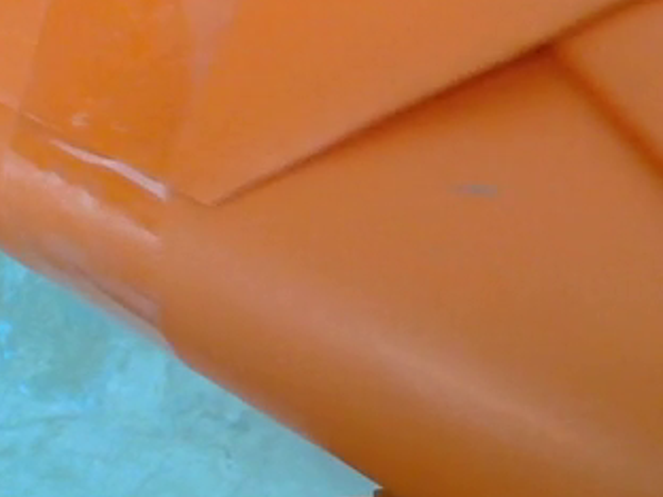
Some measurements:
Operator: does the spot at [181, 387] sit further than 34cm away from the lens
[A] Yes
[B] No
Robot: [B] No
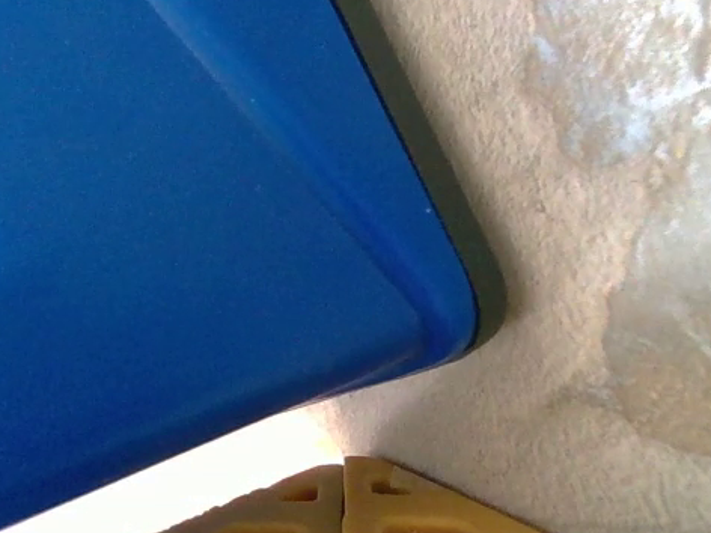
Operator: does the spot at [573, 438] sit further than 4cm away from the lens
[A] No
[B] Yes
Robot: [B] Yes
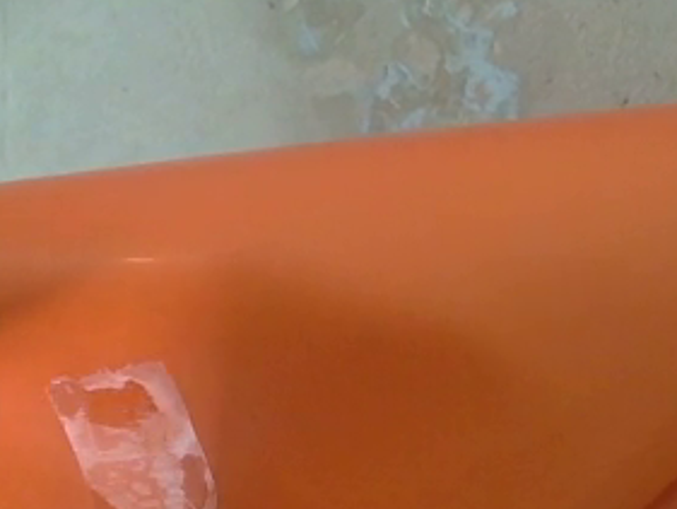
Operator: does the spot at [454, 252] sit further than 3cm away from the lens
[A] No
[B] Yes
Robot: [B] Yes
